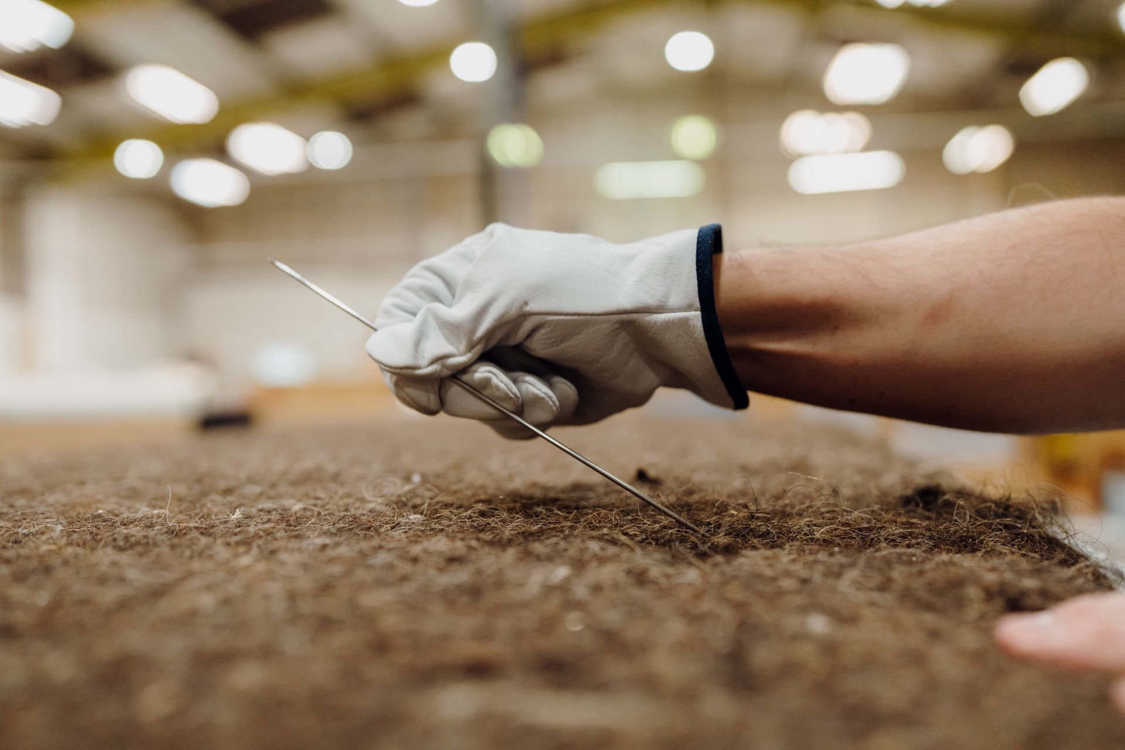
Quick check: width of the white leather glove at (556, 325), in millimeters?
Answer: 97 mm
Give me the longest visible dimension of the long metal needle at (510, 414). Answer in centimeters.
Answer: 24.4 cm
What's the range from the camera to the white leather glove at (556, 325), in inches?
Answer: 16.5 in
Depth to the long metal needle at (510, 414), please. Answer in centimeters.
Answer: 40.7 cm
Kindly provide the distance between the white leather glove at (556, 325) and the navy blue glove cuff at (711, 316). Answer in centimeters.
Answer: 7.9 cm
